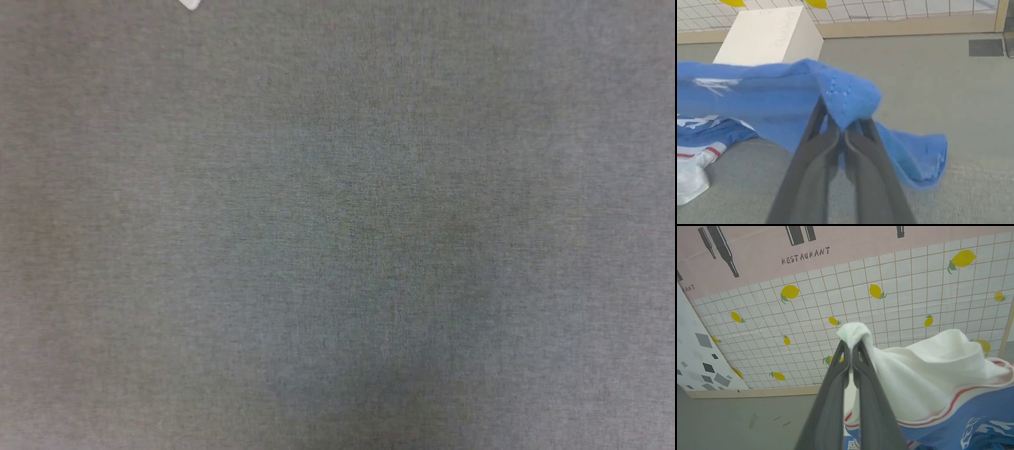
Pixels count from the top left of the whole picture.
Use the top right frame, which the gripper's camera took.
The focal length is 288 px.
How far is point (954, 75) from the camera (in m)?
0.66
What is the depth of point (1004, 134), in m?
0.55
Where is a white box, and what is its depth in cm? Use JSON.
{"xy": [769, 36], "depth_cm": 74.4}
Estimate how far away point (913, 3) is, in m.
0.67
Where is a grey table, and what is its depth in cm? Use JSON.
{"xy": [1012, 223], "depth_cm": 20.0}
